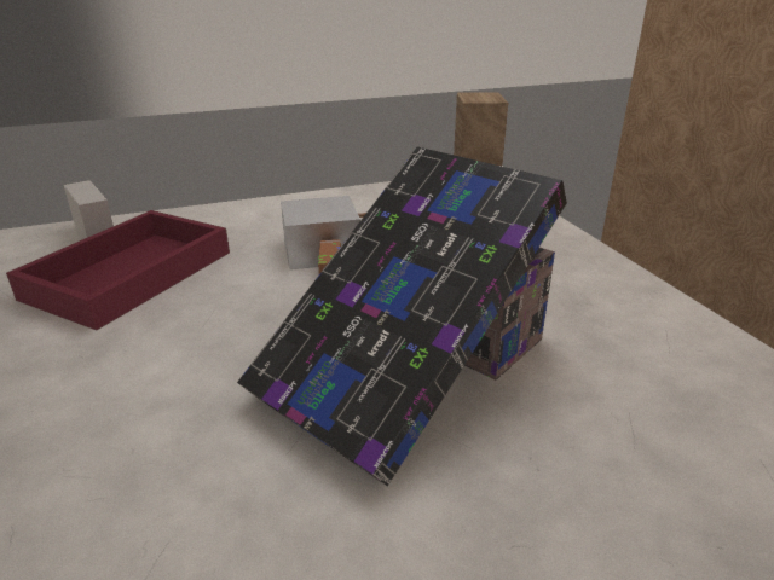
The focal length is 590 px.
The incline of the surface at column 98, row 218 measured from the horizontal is 90 degrees.
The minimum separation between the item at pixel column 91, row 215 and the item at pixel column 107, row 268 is 0.009m.
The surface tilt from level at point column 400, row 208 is 32 degrees.
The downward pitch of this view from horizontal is 30 degrees.
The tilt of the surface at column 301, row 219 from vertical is 88 degrees.
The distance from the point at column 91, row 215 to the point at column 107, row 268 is 0.066m.
